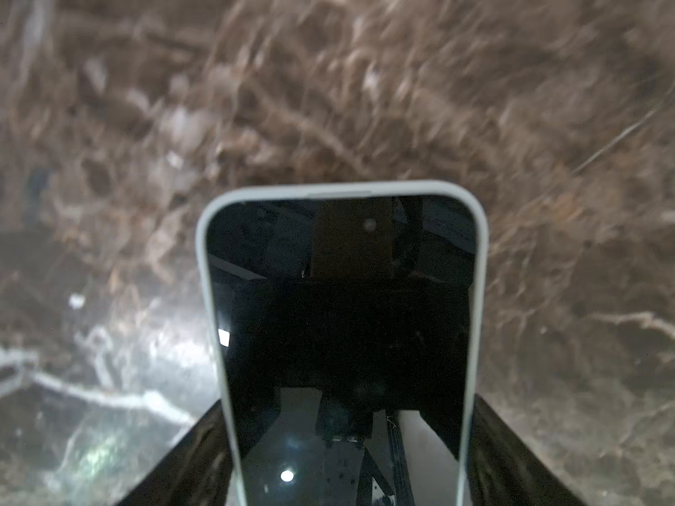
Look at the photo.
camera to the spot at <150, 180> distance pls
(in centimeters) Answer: 8.0cm
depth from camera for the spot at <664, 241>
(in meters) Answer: 0.083m
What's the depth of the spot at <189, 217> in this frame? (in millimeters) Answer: 83mm
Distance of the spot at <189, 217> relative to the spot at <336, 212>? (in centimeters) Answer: 4.2cm
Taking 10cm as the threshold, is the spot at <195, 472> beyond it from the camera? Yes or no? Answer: no
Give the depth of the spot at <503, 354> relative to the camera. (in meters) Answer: 0.092m
